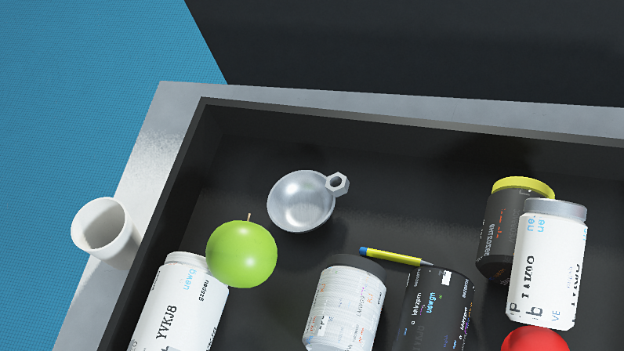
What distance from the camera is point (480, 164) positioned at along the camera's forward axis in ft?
3.24

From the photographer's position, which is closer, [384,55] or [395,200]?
[395,200]

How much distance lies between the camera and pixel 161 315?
2.886 feet

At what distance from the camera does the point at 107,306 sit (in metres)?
1.01

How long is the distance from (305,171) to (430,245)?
0.19 meters

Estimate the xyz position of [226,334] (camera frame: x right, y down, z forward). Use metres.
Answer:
(-0.104, 0.192, 0.948)

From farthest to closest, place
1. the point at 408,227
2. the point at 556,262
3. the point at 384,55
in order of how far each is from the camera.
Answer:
the point at 384,55
the point at 408,227
the point at 556,262

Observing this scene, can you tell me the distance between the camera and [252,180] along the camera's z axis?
1054mm

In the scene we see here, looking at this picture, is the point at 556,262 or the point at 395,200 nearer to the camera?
the point at 556,262

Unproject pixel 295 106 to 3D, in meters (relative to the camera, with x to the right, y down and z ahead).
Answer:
(-0.022, -0.088, 1.010)

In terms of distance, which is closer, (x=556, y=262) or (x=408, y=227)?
(x=556, y=262)

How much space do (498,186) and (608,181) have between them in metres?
0.15

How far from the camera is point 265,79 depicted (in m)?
1.41

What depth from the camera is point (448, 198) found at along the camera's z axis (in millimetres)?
974

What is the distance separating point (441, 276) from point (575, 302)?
5.46 inches

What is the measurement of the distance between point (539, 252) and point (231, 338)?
0.38 meters

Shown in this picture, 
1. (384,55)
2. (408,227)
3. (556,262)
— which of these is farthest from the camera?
(384,55)

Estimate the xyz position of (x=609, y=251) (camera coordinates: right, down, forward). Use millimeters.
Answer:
(338, 86, 894)

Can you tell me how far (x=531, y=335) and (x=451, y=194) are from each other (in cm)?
23.2

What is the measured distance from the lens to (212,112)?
3.479ft

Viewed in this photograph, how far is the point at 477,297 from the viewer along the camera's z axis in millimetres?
901

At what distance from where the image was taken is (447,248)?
0.94 m

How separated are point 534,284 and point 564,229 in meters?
0.06
